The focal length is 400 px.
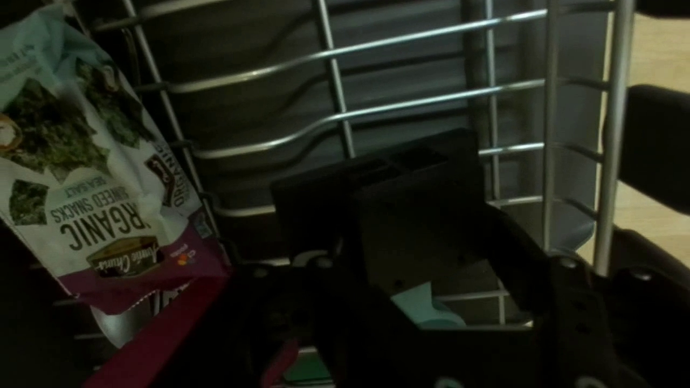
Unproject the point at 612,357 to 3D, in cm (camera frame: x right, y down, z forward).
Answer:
(5.1, 3.1, 7.7)

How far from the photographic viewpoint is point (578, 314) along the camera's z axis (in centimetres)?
9.2

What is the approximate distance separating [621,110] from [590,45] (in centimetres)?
10.7

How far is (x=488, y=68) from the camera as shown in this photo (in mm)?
190

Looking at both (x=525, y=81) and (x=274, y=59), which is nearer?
(x=525, y=81)

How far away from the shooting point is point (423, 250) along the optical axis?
0.515 feet

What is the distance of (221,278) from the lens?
20.5 centimetres

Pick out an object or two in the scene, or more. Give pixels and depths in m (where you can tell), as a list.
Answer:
- cup (423, 307)
- snack packet (107, 161): 0.158 m

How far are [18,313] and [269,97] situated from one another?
20.4 cm

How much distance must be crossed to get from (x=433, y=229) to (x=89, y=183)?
0.15m

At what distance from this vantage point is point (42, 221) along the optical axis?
188 millimetres

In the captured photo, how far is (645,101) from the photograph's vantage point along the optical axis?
138mm

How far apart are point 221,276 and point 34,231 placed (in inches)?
3.55

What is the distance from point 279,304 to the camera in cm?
10.7

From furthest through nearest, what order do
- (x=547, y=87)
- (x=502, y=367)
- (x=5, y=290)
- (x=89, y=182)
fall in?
(x=5, y=290), (x=89, y=182), (x=547, y=87), (x=502, y=367)

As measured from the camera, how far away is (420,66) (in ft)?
0.67

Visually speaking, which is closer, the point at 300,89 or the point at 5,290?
the point at 300,89

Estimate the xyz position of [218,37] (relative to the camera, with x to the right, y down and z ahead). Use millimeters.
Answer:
(-67, -82, 205)
